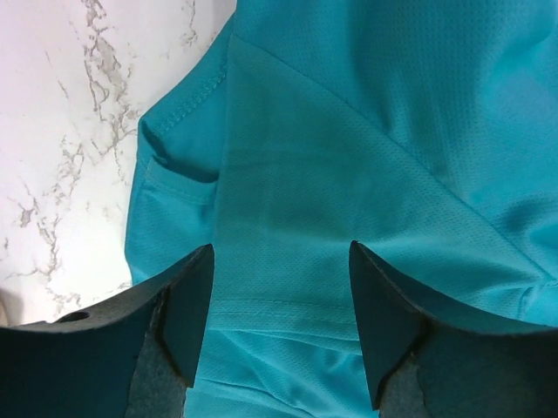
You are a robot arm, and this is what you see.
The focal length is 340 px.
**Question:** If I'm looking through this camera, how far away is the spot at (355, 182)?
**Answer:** Measured from the camera, the spot at (355, 182) is 6.0 inches away.

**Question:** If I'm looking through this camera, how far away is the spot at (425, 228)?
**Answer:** Measured from the camera, the spot at (425, 228) is 5.8 inches away.

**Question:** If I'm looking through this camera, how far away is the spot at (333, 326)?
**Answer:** Measured from the camera, the spot at (333, 326) is 6.5 inches away.

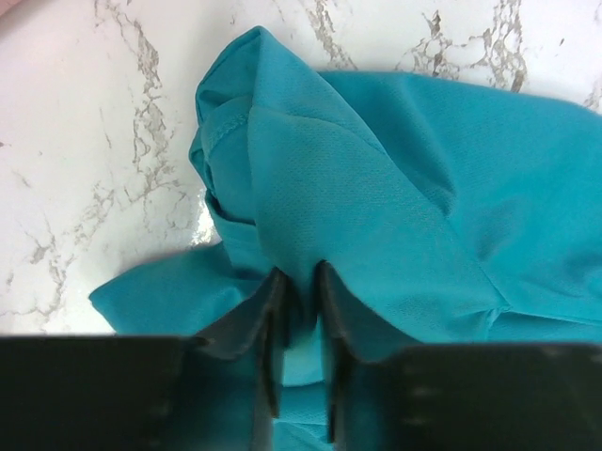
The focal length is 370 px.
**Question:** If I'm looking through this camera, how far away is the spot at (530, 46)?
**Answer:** Measured from the camera, the spot at (530, 46) is 8.0 inches away.

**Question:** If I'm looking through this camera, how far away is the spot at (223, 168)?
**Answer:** Measured from the camera, the spot at (223, 168) is 6.3 inches away.

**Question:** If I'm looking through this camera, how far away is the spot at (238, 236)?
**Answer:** Measured from the camera, the spot at (238, 236) is 6.7 inches away.

